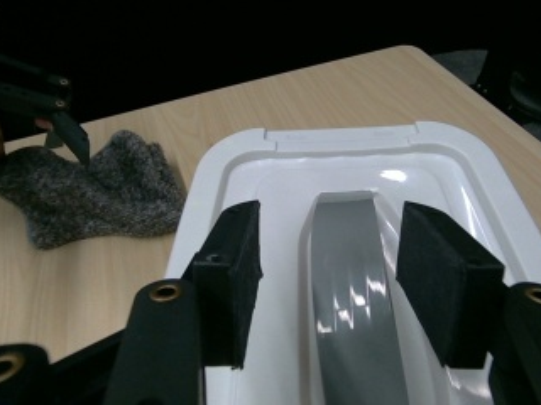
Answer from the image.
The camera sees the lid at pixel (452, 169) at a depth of 216 millimetres.
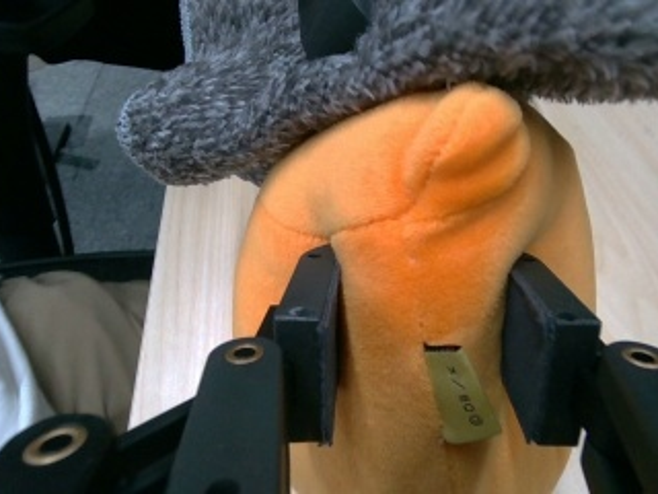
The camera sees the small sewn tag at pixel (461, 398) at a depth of 79 millimetres.
